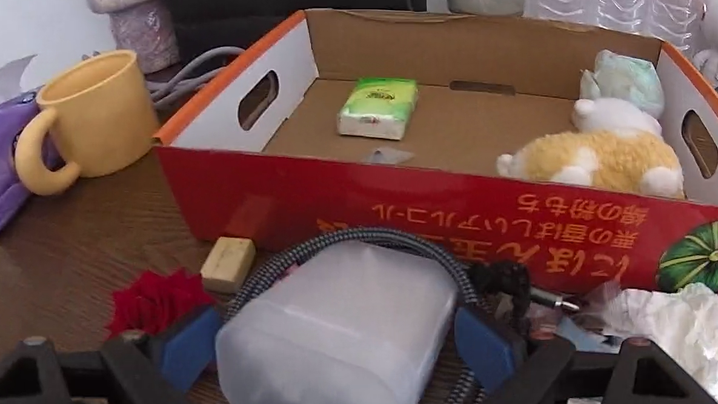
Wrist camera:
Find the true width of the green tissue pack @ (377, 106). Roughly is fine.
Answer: Around 5 cm, I'd say.
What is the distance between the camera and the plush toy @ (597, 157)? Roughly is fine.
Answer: Approximately 21 cm.
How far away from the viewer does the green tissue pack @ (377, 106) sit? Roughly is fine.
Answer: 33 cm from the camera.
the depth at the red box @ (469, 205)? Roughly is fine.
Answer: Its depth is about 19 cm.
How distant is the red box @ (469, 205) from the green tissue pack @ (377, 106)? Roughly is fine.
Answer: Best guess: 16 cm.
